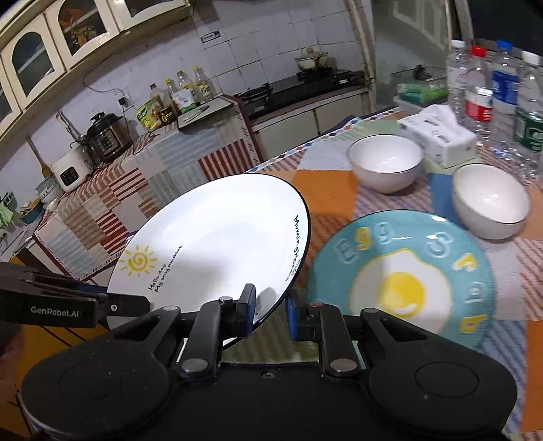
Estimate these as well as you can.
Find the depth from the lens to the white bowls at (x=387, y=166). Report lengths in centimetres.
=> 36.7
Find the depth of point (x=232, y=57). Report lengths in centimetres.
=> 125.6
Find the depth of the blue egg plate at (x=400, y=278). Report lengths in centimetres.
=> 24.6
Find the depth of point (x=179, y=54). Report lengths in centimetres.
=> 113.2
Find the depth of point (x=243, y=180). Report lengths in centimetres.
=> 22.3
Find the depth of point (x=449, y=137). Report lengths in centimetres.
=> 32.1
